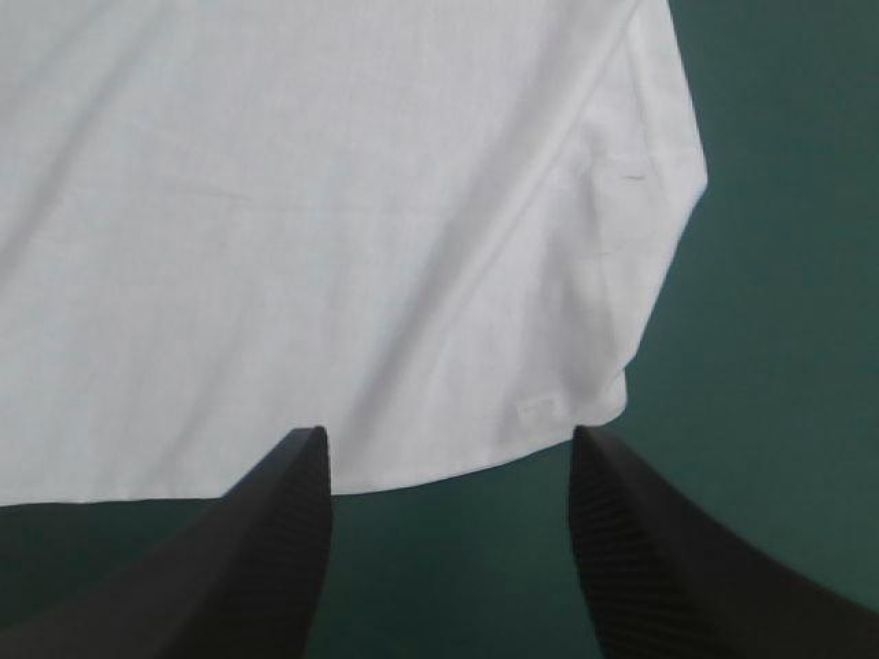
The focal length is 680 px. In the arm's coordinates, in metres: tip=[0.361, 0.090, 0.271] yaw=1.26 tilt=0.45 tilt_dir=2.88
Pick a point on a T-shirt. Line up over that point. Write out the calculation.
T-shirt: pixel (386, 223)
Going straight down, the gripper lands at: (447, 404)
Gap right in the picture ≈ -0.031 m
Gap up in the picture ≈ 0.084 m
Picture right, in the arm's axes = (cos(yaw), sin(yaw)) = (cos(1.26), sin(1.26)) = (0.306, 0.952)
Picture up, in the arm's axes = (-sin(yaw), cos(yaw)) = (-0.952, 0.306)
Move = gap right × picture right + gap up × picture up = -0.031 × (0.306, 0.952) + 0.084 × (-0.952, 0.306) = (-0.089, -0.004) m
Goal = tip + move = (0.361, 0.090) + (-0.089, -0.004) = (0.272, 0.086) m
Distance to move = √((-0.089)² + (-0.004)²) = 0.089 m
Already lined up (within 0.02 m)? 0.089 ≥ 0.02, so no
